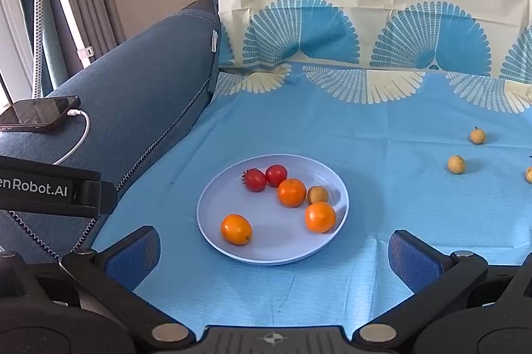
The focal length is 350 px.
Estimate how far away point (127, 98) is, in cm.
52.6
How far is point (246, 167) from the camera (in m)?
0.522
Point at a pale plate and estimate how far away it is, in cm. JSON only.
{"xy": [282, 239], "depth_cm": 42.3}
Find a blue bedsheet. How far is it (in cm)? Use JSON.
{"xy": [390, 150], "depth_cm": 54.1}
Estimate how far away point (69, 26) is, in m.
0.800
